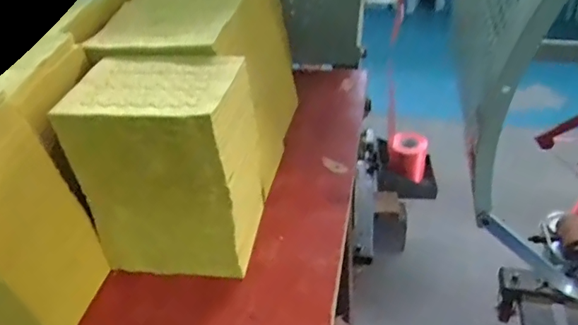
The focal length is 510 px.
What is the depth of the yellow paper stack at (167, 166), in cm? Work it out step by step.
Edge pixels: (155, 56), (155, 273)
Real span ≈ 23.8 cm
Apparent span = 273 − 56 = 217 px
Distance from the camera = focal length × real span / apparent span = 510 × 23.8 / 217 = 55.9 cm
